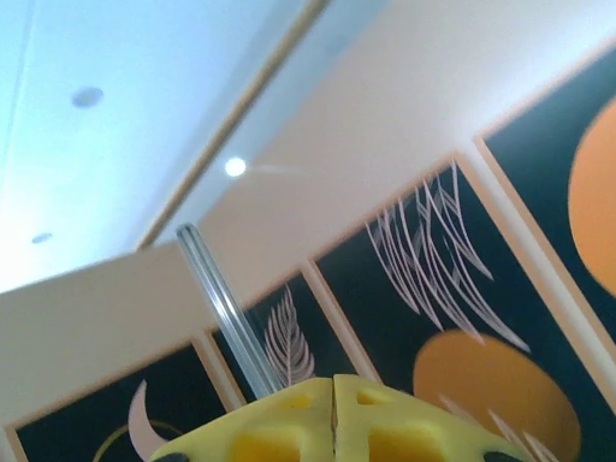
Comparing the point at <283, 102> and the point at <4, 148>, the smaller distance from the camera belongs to the point at <4, 148>.
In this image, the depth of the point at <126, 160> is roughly nine feet.
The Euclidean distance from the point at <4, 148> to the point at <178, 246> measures five feet.
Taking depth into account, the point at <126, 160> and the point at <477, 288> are eight feet apart.
